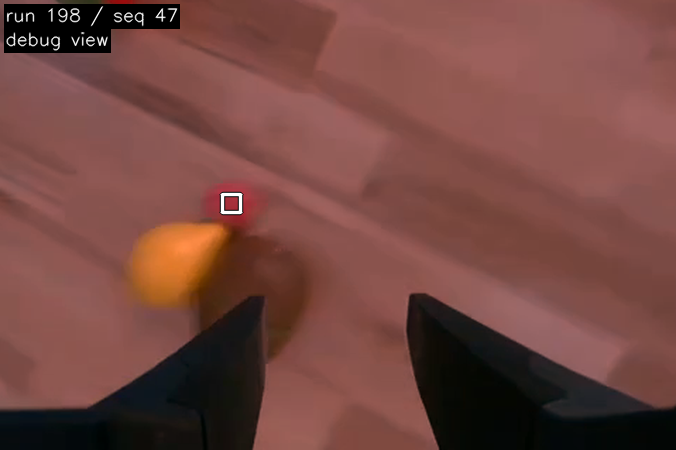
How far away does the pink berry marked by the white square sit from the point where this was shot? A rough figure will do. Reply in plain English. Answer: The camera's distance to the pink berry marked by the white square comes out to 9 in.
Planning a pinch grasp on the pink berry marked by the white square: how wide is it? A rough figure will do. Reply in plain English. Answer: The true width of the pink berry marked by the white square is 1 in.
